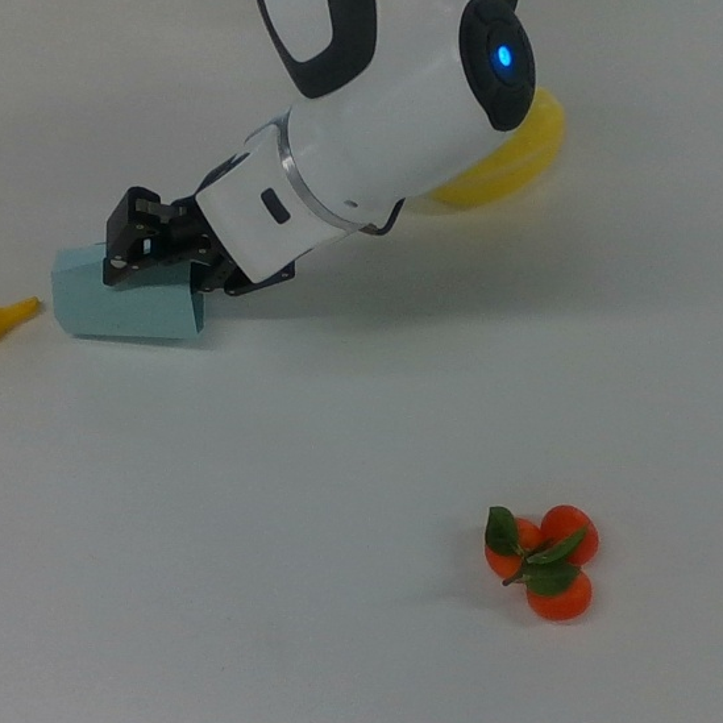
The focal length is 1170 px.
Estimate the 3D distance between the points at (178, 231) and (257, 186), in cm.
11.1
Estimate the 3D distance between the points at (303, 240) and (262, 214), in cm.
3.0
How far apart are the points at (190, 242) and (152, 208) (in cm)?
3.8
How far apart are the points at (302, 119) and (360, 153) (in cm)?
5.2
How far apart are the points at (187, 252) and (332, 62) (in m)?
0.20
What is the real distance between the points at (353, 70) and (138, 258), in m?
0.24
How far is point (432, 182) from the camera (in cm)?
66.7
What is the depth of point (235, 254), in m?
0.68
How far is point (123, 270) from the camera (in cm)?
83.2
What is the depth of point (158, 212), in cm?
77.1
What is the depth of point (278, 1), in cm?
65.6
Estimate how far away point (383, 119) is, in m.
0.64
